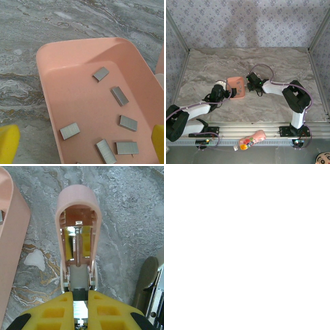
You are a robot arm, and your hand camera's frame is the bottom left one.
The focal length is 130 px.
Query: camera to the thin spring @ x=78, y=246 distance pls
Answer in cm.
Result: about 8.1 cm
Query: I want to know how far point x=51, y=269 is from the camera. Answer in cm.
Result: about 12.3 cm
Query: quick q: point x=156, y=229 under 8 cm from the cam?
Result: no
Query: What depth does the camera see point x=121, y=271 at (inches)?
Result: about 4.7 in
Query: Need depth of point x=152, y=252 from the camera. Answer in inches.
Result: about 4.8 in
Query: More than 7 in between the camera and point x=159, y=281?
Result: no
